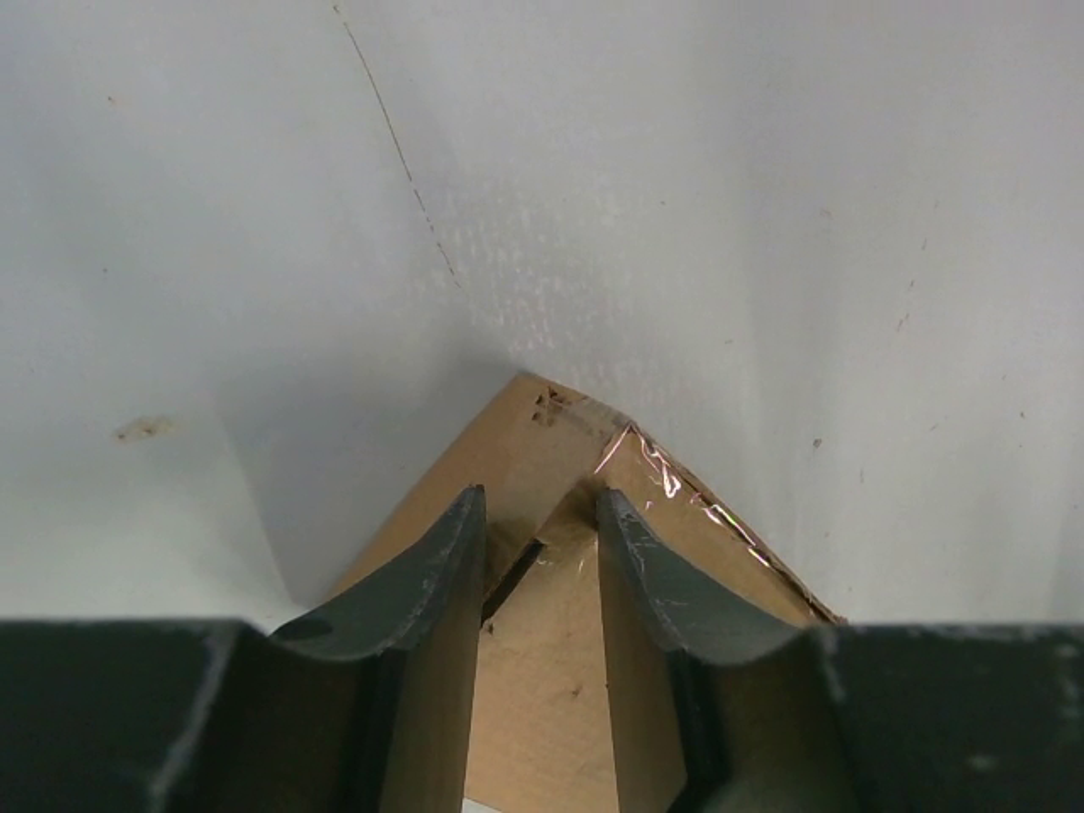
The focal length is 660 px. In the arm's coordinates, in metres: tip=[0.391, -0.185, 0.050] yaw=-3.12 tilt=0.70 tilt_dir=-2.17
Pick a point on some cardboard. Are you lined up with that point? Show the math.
Cardboard: pixel (539, 680)
Where the gripper would land if lowered vertically: (539, 490)
Offset right in the picture ≈ -0.005 m
Offset up in the picture ≈ -0.043 m
Picture right, in the arm's axes = (cos(yaw), sin(yaw)) = (cos(-3.12), sin(-3.12)) = (-1.000, -0.022)
Picture up, in the arm's axes = (-sin(yaw), cos(yaw)) = (0.022, -1.000)
Move = offset right * picture right + offset up * picture up = -0.005 * (-1.000, -0.022) + (-0.043) * (0.022, -1.000) = (0.004, 0.043) m
New position = tip + move = (0.391, -0.185) + (0.004, 0.043) = (0.395, -0.142) m
Distance to move = sqrt(0.004^2 + 0.043^2) = 0.043 m
Lined up (within 0.02 m)? 0.043 >= 0.02, so no
